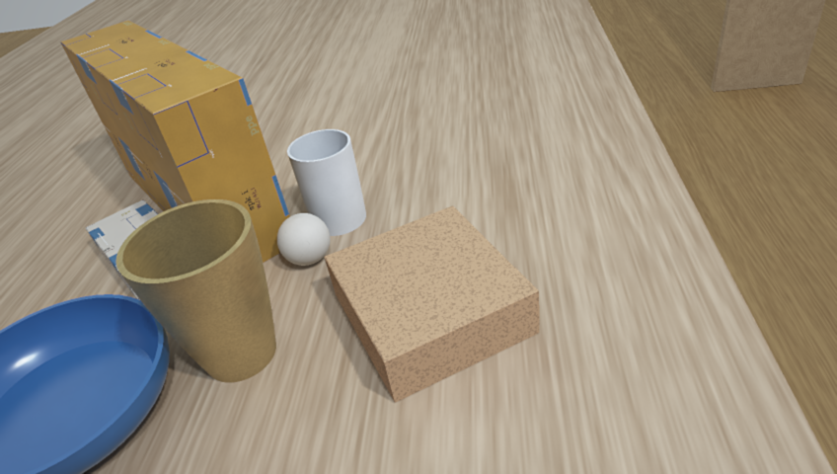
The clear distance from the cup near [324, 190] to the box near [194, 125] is 1.7 cm.
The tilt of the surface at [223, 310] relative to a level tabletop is 83°.
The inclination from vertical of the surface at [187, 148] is 0°.
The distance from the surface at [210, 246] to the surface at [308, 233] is 8.2 cm.
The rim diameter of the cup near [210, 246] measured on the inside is 7.2 cm.
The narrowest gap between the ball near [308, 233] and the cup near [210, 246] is 5.3 cm.
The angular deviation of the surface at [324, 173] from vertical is 1°.
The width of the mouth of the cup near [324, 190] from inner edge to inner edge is 4.9 cm.
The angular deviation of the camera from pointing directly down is 52°.
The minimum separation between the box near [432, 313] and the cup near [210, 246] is 4.5 cm.
